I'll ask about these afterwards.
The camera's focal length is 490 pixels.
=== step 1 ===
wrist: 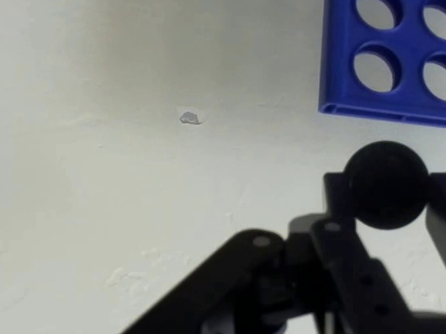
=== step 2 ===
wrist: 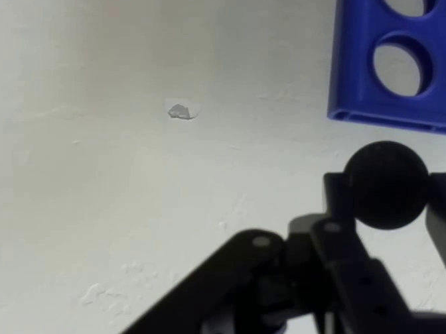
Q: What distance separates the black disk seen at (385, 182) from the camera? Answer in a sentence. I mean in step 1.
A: The black disk seen at (385, 182) appears at a camera distance of 0.161 m.
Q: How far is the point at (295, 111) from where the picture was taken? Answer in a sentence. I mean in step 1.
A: From where the picture was taken, the point at (295, 111) is about 0.335 m away.
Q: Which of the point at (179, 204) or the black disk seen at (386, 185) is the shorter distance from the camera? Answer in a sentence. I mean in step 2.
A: Measured from the camera, the closer of the point at (179, 204) and the black disk seen at (386, 185) is the black disk seen at (386, 185).
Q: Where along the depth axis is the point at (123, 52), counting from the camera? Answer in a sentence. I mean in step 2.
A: The point at (123, 52) is at a depth of 0.285 m.
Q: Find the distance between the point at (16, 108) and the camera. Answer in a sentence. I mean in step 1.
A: The image puts the point at (16, 108) at a depth of 0.318 m.
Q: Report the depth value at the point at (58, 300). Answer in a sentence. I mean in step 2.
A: The depth of the point at (58, 300) is 0.272 m.
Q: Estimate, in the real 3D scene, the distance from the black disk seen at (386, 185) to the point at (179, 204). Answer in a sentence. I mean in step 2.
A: The black disk seen at (386, 185) and the point at (179, 204) are 0.145 m apart.
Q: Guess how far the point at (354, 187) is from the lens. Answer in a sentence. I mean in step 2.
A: The z-distance from the camera to the point at (354, 187) is 0.162 m.
